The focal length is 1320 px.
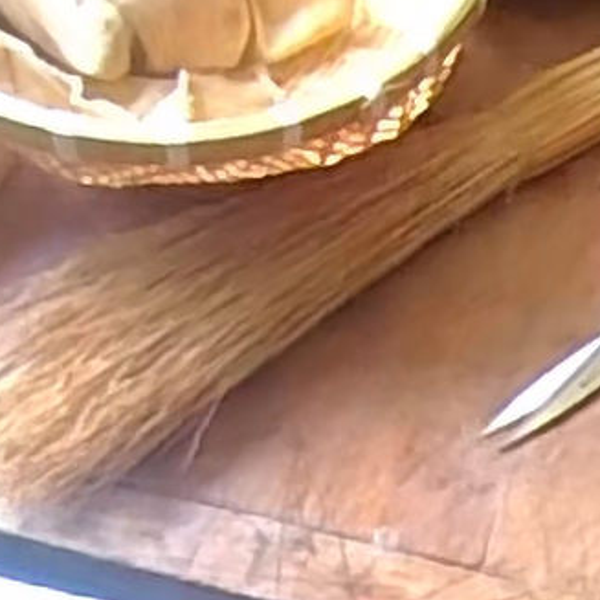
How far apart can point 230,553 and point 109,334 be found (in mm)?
85

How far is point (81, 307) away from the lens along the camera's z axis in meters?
0.476

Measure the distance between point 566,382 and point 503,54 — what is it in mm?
178

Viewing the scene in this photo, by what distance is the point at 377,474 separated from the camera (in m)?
0.471

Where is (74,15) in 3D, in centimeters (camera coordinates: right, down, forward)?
(-8.0, -10.1, 47.9)

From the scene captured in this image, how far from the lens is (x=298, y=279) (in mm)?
479

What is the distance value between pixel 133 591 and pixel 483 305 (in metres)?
0.168

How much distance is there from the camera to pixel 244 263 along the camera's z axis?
0.480 m

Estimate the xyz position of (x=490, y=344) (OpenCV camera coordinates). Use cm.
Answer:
(7.3, 1.7, 50.1)

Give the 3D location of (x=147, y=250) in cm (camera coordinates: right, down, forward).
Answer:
(-5.4, -1.8, 48.5)

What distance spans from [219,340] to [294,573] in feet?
0.272

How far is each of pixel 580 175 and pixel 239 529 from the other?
0.209m

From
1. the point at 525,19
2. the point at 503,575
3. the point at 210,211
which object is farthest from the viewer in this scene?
the point at 525,19

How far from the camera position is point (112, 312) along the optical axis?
469 mm

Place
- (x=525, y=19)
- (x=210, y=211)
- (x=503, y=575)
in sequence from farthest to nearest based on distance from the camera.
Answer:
(x=525, y=19), (x=210, y=211), (x=503, y=575)

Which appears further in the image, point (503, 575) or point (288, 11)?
point (288, 11)

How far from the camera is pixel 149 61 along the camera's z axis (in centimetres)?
47.6

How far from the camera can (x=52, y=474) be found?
45.0cm

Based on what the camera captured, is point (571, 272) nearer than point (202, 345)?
No

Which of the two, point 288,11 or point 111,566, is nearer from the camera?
point 111,566

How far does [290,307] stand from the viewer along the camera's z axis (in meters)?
0.474

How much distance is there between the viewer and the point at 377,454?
475mm

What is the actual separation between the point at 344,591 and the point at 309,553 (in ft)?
0.059
